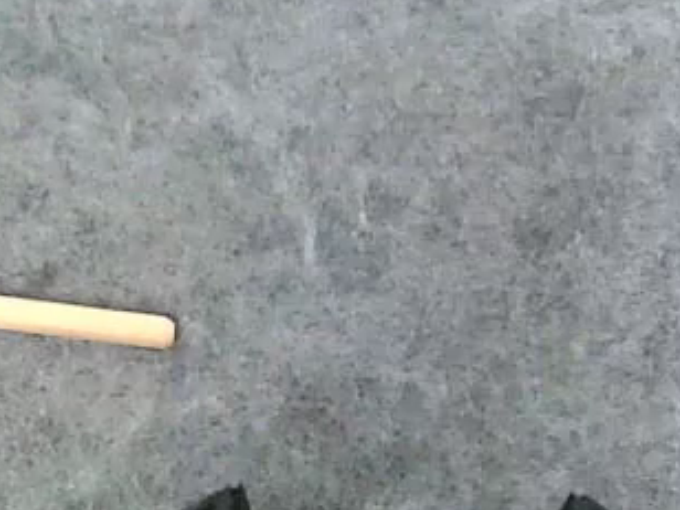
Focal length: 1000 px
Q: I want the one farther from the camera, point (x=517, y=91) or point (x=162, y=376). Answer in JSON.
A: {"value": "point (x=517, y=91)"}
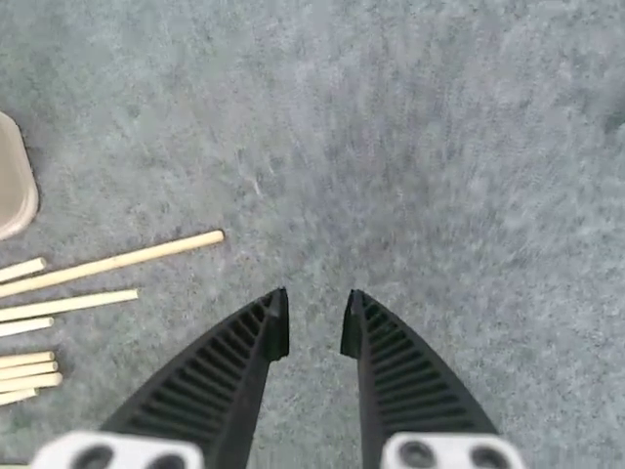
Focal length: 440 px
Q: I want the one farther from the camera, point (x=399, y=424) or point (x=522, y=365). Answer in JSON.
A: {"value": "point (x=522, y=365)"}
